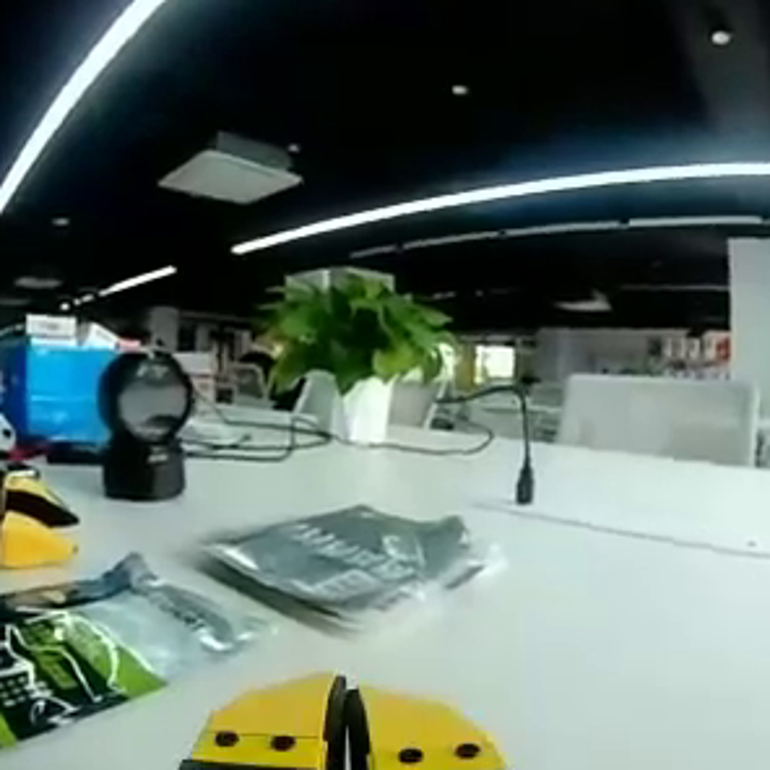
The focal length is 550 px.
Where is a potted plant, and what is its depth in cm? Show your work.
Pixel: (347, 326)
Edge pixels: (272, 308), (399, 379)
Size in pixels = √((399 − 272)² + (379 − 308)²) = 145 px
Real size ≈ 26.5 cm
Distance = focal length × real size / size in pixels = 550 × 26.5 / 145 = 100.5 cm
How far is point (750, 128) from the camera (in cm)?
256.4
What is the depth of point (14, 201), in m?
4.482
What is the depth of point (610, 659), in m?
0.212
